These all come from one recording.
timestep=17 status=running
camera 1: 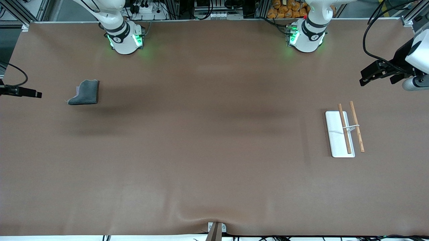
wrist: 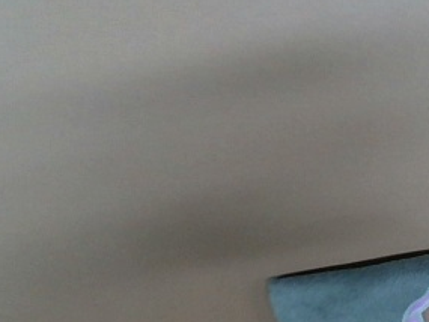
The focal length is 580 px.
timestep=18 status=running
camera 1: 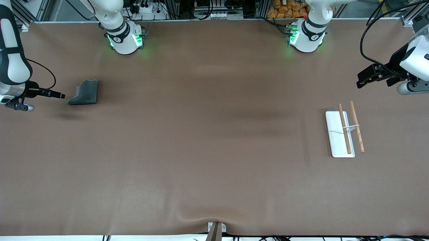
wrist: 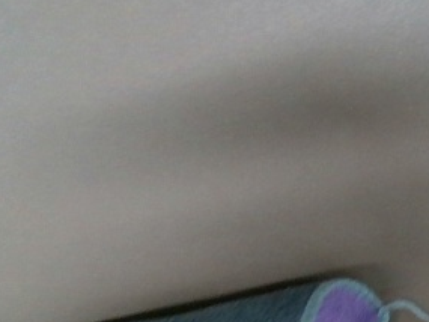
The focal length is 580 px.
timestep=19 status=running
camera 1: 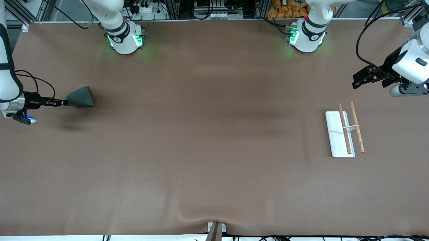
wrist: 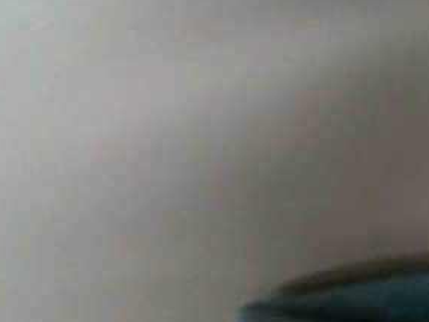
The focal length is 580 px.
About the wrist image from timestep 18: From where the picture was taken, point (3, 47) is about 25.1 cm away.
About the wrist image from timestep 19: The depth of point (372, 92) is 22.7 cm.
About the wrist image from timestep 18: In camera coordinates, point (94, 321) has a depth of 28.3 cm.
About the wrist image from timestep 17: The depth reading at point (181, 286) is 50.3 cm.
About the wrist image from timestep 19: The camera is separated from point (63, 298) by 34.8 cm.
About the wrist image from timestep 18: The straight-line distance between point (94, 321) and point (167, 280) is 4.6 cm.
